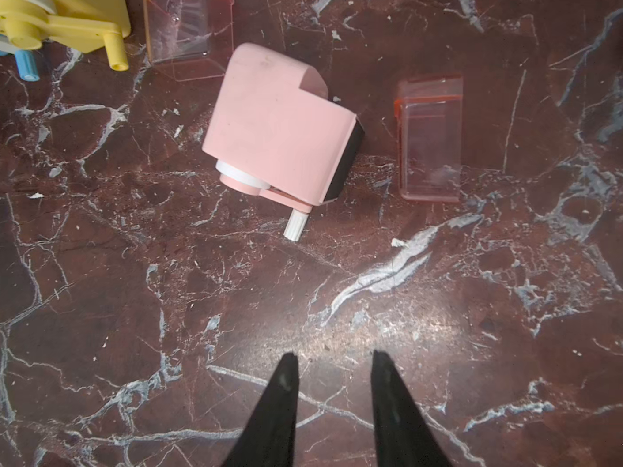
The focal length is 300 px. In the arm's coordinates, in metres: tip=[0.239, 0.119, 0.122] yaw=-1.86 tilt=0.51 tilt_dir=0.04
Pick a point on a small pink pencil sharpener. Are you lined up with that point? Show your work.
Small pink pencil sharpener: at (283, 140)
Where the gripper would land: (363, 279)
Error right in the image ≈ -0.039 m
Error up in the image ≈ 0.080 m
Image right, in the arm's axes = (cos(yaw), sin(yaw)) = (cos(-1.86), sin(-1.86)) = (-0.285, -0.958)
Image up, in the arm's axes = (-sin(yaw), cos(yaw)) = (0.958, -0.285)
Move = error right * image right + error up * image up = -0.039 * (-0.285, -0.958) + 0.080 * (0.958, -0.285) = (0.088, 0.015) m
New position = tip + move = (0.239, 0.119) + (0.088, 0.015) = (0.327, 0.134) m
Length of the move = sqrt(0.088^2 + 0.015^2) = 0.089 m
Lined up (within 0.02 m)? 0.089 >= 0.02, so no
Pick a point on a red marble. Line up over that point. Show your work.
Red marble: at (562, 304)
Where the gripper would land: (363, 279)
Error right in the image ≈ 0.124 m
Error up in the image ≈ -0.008 m
Image right, in the arm's axes = (cos(yaw), sin(yaw)) = (cos(-1.86), sin(-1.86)) = (-0.285, -0.958)
Image up, in the arm's axes = (-sin(yaw), cos(yaw)) = (0.958, -0.285)
Move = error right * image right + error up * image up = 0.124 * (-0.285, -0.958) + (-0.008) * (0.958, -0.285) = (-0.043, -0.117) m
New position = tip + move = (0.239, 0.119) + (-0.043, -0.117) = (0.196, 0.002) m
Length of the move = sqrt((-0.043)^2 + (-0.117)^2) = 0.125 m
Lined up to begin with (within 0.02 m)? 0.125 >= 0.02, so no
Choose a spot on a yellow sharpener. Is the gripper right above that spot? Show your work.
Yellow sharpener: at (38, 0)
Where the gripper would land: (363, 279)
Error right in the image ≈ -0.181 m
Error up in the image ≈ 0.156 m
Image right, in the arm's axes = (cos(yaw), sin(yaw)) = (cos(-1.86), sin(-1.86)) = (-0.285, -0.958)
Image up, in the arm's axes = (-sin(yaw), cos(yaw)) = (0.958, -0.285)
Move = error right * image right + error up * image up = -0.181 * (-0.285, -0.958) + 0.156 * (0.958, -0.285) = (0.201, 0.129) m
New position = tip + move = (0.239, 0.119) + (0.201, 0.129) = (0.440, 0.248) m
Length of the move = sqrt(0.201^2 + 0.129^2) = 0.239 m
Lined up (within 0.02 m)? 0.239 >= 0.02, so no
